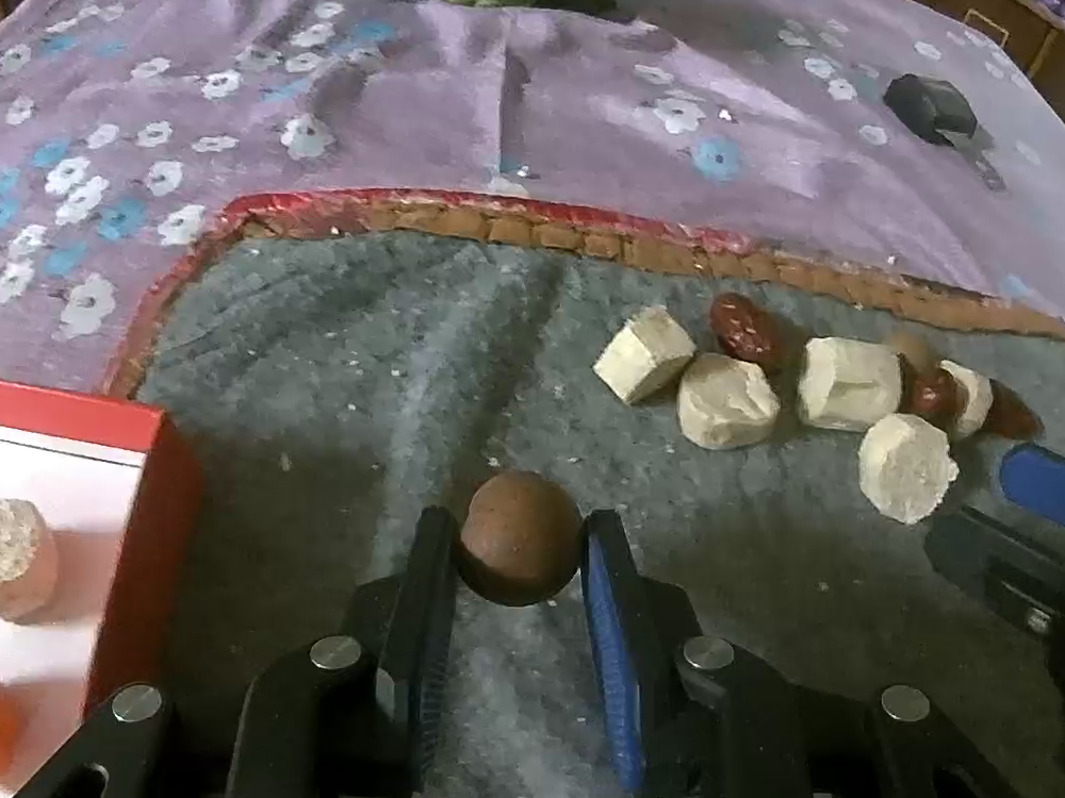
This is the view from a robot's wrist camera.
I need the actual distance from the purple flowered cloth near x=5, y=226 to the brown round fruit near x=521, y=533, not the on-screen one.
10.0 in or so.
